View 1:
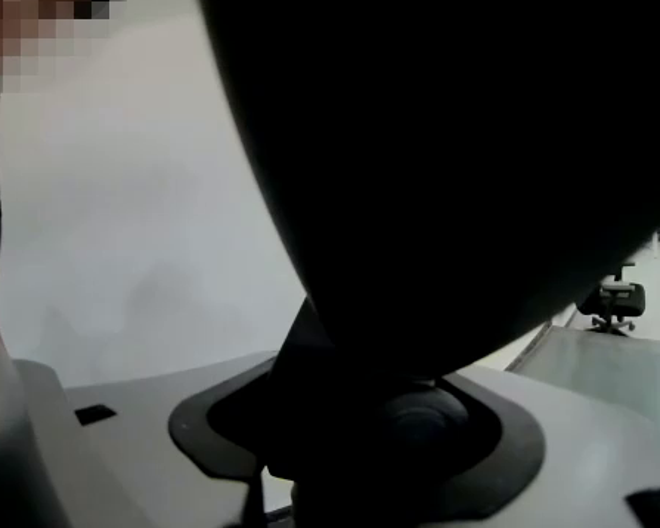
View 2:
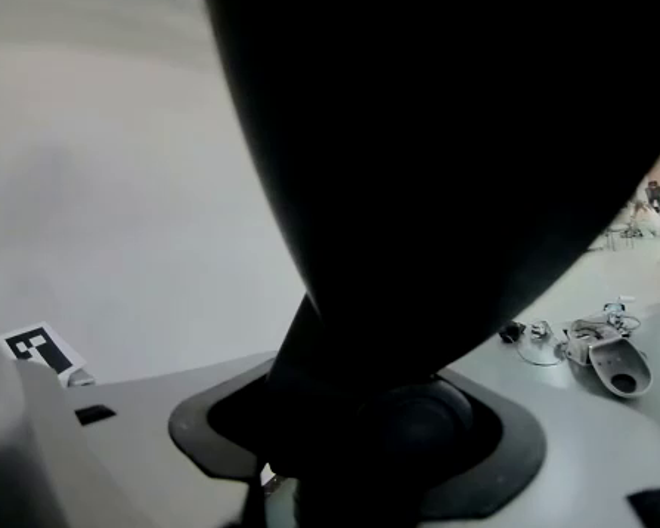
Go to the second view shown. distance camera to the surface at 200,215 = 879 mm.
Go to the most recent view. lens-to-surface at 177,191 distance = 813 mm.
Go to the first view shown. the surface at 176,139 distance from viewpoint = 573 mm.
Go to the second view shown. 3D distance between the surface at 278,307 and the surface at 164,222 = 632 mm.
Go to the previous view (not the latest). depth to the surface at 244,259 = 678 mm.
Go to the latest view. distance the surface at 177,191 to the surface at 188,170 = 102 mm.
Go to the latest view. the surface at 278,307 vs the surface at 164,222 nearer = The surface at 164,222.
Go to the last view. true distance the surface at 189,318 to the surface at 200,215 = 418 mm.
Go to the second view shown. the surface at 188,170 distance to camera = 835 mm.
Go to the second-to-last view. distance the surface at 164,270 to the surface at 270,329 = 362 mm.
